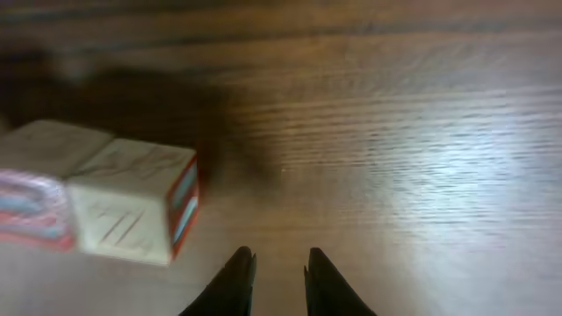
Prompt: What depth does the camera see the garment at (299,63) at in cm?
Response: This photo doesn't show any garment.

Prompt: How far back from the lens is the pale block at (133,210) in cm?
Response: 8.3 centimetres.

